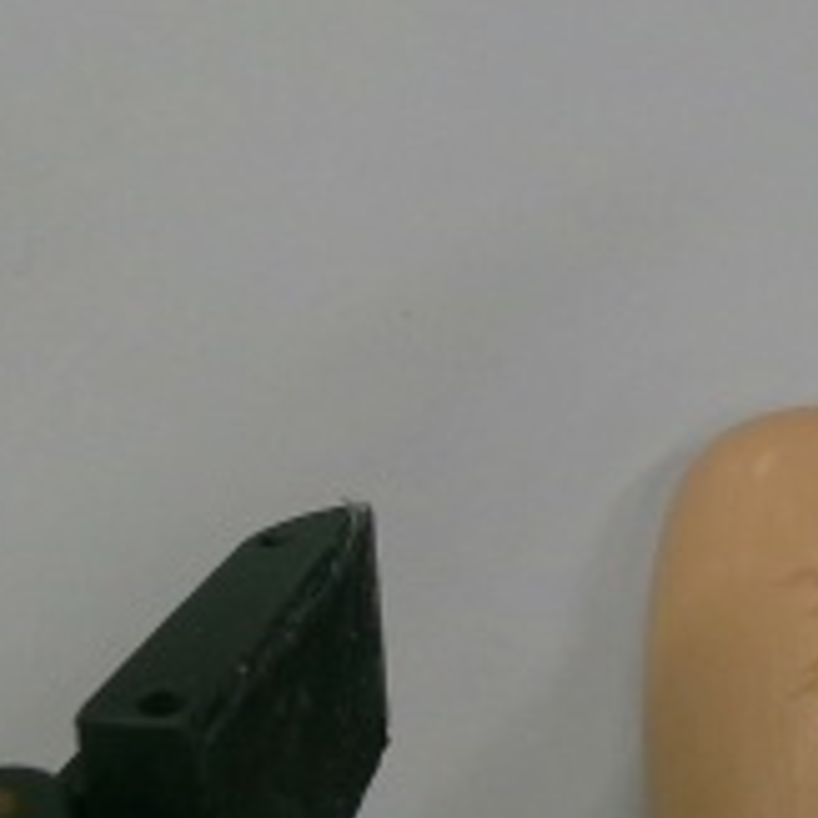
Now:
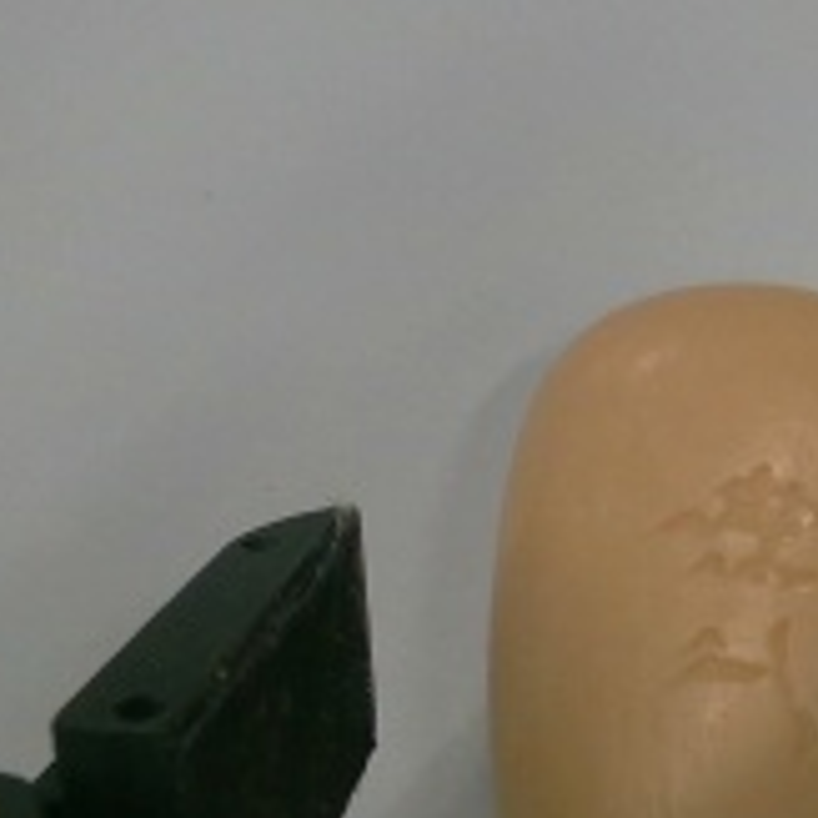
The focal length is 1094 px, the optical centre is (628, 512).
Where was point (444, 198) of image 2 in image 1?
[598, 326]
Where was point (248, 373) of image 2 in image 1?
[441, 452]
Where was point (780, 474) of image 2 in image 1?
out of view
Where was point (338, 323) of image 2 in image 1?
[514, 418]
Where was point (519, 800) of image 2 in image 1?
[671, 780]
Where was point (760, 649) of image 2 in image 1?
out of view
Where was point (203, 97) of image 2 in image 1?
[406, 237]
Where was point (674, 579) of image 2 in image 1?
[797, 618]
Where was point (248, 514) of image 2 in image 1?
[440, 561]
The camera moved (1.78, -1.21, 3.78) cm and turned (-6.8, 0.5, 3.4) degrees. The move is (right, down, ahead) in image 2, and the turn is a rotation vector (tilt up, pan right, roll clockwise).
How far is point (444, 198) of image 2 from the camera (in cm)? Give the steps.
Match in image 1: (598, 326)
Lens distortion: small
With the camera's turn undone = (598, 326) rotated by (6.8, -0.5, -3.4) degrees = (572, 191)
Disparity in x = 572 - 444 = 128 px
Pixels from centre = 572 - 628 = -56 px
Depth = (focal length * move right - pixels from centre * move ahead) / disparity = (1094 * 1.78 - (-56) * 3.78) / 128 = (1947.32 - (-211.68)) / 128 = 2159 / 128 = 16.9 cm
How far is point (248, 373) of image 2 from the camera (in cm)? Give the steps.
Match in image 1: (441, 452)
Lens distortion: small
With the camera's turn undone = (441, 452) rotated by (6.8, -0.5, -3.4) degrees = (421, 332)
Disparity in x = 421 - 248 = 173 px
Pixels from centre = 421 - 628 = -207 px
Depth = (focal length * move right - pixels from centre * move ahead) / disparity = (1094 * 1.78 - (-207) * 3.78) / 173 = (1947.32 - (-782.46)) / 173 = 2729.78 / 173 = 15.8 cm
